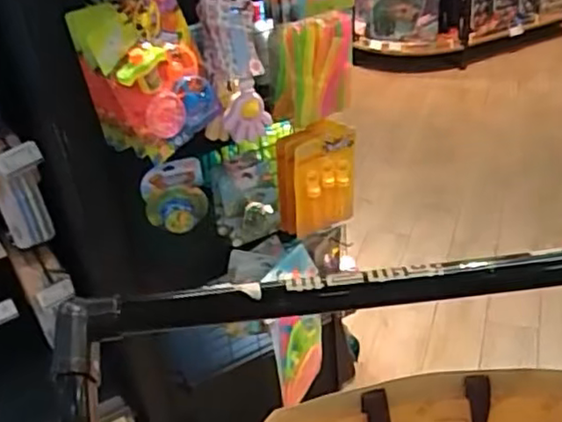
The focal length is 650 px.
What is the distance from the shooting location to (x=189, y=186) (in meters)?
1.095

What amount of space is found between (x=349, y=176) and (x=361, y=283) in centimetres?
87.2

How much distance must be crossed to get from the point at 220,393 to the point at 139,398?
0.193m

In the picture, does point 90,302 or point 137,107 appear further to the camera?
point 137,107

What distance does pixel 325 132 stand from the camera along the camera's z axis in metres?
1.248

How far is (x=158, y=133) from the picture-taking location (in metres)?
0.976

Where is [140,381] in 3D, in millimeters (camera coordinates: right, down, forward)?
(-330, 403, 1527)

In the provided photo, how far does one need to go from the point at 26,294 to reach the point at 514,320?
1467 millimetres

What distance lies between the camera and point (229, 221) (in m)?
1.218

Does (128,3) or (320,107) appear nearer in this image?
(128,3)

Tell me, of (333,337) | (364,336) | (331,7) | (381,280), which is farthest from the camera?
(364,336)

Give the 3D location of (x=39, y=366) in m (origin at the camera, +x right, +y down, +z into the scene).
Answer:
(-0.574, 0.372, 1.558)

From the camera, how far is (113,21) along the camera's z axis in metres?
0.920

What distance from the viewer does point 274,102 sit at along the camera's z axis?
1.229 metres

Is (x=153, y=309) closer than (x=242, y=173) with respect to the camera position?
Yes

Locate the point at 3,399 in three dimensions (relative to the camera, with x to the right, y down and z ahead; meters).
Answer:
(-0.625, 0.429, 1.480)

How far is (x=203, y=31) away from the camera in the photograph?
110.4cm

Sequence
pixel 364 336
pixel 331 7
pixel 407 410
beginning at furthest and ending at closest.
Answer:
pixel 364 336 > pixel 331 7 > pixel 407 410

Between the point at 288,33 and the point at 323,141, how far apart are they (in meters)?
0.211

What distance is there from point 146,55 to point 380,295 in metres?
0.589

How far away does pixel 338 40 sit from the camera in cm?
118.9

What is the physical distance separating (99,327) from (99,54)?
1.704 feet

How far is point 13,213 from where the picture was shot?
1.382 meters
